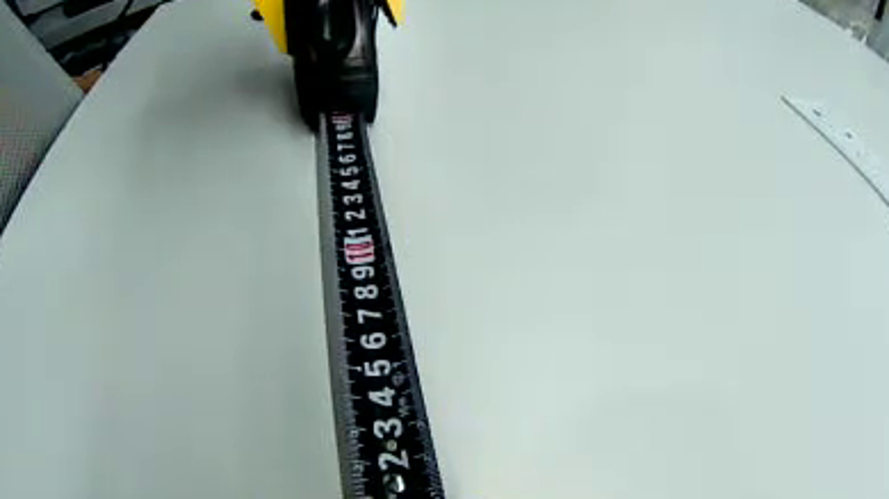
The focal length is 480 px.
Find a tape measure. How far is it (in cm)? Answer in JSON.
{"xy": [386, 443], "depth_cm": 12.4}
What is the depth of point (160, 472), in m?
0.137
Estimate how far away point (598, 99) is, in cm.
26.6
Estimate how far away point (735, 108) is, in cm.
26.7
